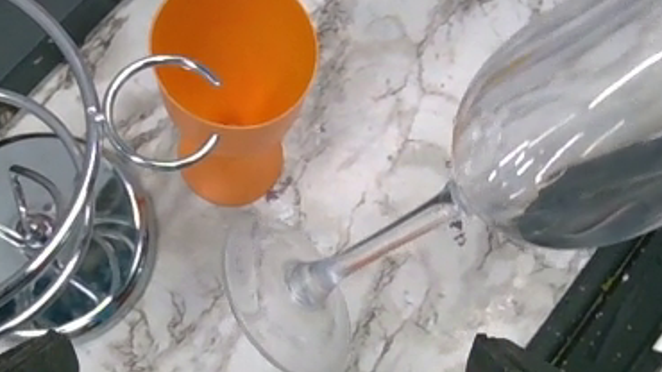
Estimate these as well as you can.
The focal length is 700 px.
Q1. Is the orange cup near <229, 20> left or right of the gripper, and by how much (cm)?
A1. Left 3.2cm

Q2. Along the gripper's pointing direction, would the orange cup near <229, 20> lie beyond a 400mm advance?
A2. No

